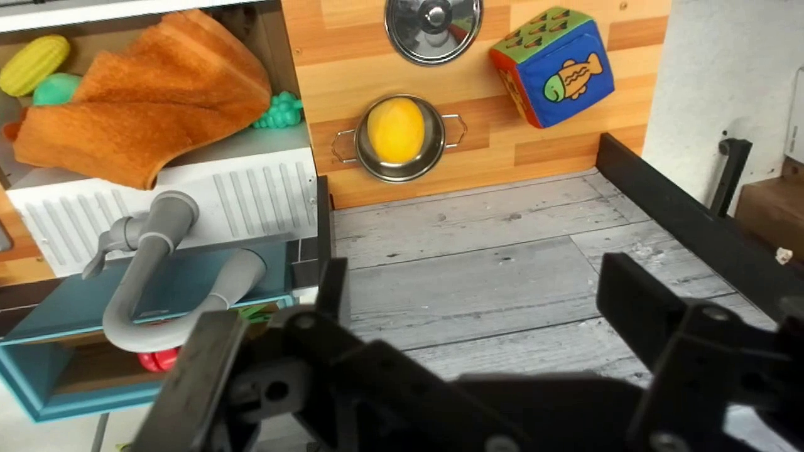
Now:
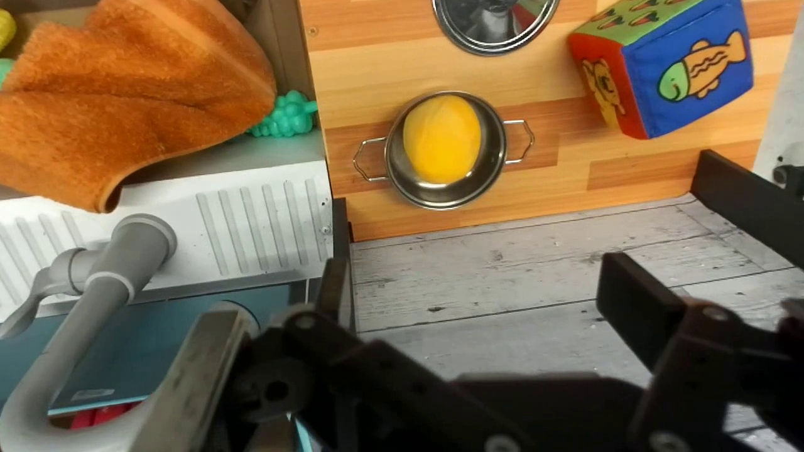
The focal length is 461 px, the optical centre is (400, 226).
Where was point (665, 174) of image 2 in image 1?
[575, 152]
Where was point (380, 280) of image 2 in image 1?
[354, 237]
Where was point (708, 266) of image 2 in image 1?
[591, 220]
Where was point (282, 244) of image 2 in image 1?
[280, 212]
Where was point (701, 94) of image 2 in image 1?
[574, 96]
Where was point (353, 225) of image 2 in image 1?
[334, 196]
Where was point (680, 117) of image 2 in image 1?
[561, 113]
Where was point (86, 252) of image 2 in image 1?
[134, 220]
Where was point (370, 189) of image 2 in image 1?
[345, 169]
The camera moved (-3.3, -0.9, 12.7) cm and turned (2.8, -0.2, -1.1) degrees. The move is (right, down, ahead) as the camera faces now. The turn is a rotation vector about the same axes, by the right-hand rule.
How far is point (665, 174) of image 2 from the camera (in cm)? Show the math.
Match in image 1: (575, 152)
Lens distortion: small
Without the rotation = (575, 152) rotated by (-2.8, 0.2, 1.1) degrees = (577, 178)
Shift in x = 577 − 665 = -88 px
Pixels from centre = 577 − 400 = 177 px
Depth = (focal length × move right − pixels from centre × move ahead) ÷ shift = (461 × (-3.3) − 177 × 12.7) ÷ (-88) = (-1521.3 − 2247.9) ÷ (-88) = -3769.2 ÷ (-88) = 42.8 cm
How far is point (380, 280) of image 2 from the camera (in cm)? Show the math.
Match in image 1: (354, 237)
Lens distortion: small
Without the rotation = (354, 237) rotated by (-2.8, 0.2, 1.1) degrees = (355, 259)
Shift in x = 355 − 380 = -25 px
Pixels from centre = 355 − 400 = -45 px
Depth = (focal length × move right − pixels from centre × move ahead) ÷ shift = (461 × (-3.3) − (-45) × 12.7) ÷ (-25) = (-1521.3 − (-571.5)) ÷ (-25) = -949.8 ÷ (-25) = 38.0 cm
